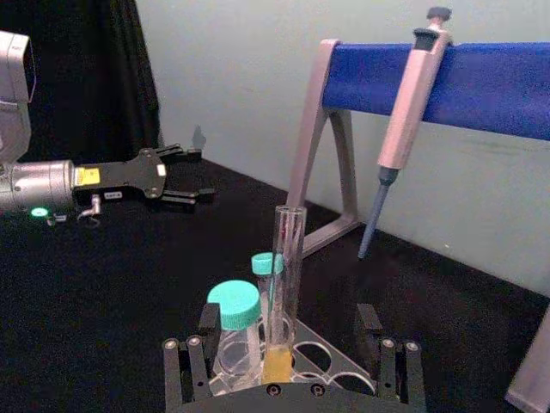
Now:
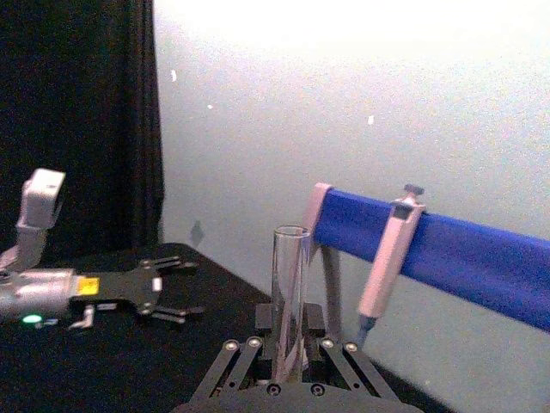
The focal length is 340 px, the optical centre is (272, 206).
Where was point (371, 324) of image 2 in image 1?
[391, 179]
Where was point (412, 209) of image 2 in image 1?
[437, 37]
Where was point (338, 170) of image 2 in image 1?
[344, 33]
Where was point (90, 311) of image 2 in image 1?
[97, 199]
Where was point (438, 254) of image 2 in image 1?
[468, 89]
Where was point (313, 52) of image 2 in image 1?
out of view
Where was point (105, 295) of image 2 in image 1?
[109, 183]
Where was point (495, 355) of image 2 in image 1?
[521, 208]
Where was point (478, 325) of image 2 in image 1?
[504, 180]
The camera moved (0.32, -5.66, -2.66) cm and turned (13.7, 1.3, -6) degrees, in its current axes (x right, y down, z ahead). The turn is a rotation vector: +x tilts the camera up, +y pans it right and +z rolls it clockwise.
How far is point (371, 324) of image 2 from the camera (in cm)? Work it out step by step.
Same point in image 1: (391, 179)
Lens distortion: small
With the camera's turn undone = (391, 179) rotated by (-13.7, -1.3, 6) degrees = (382, 273)
Shift in y = 273 - 324 = -51 px
Pixels from centre = 273 - 206 = 67 px
Depth = (focal length · move down - pixels from centre · move ahead) / shift = (340 · (-5.66) - 67 · (-2.66)) / (-51) = (-1924.4 - (-178.22)) / (-51) = -1746.18 / (-51) = 34.2 cm
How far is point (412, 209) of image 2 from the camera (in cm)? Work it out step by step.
Same point in image 1: (437, 37)
Lens distortion: small
With the camera's turn undone = (437, 37) rotated by (-13.7, -1.3, 6) degrees = (427, 146)
Shift in y = 146 - 209 = -63 px
Pixels from centre = 146 - 206 = -60 px
Depth = (focal length · move down - pixels from centre · move ahead) / shift = (340 · (-5.66) - (-60) · (-2.66)) / (-63) = (-1924.4 - 159.6) / (-63) = -2084 / (-63) = 33.1 cm
